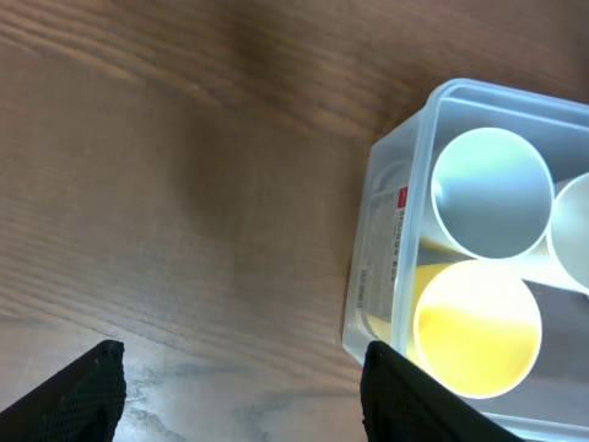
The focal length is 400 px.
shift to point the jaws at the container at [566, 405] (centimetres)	26.6 right; 20.0 down
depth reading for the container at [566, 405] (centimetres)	31.8
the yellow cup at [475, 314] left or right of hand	right
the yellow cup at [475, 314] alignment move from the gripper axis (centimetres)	14.2 right; 8.0 down
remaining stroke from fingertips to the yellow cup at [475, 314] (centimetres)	11.6
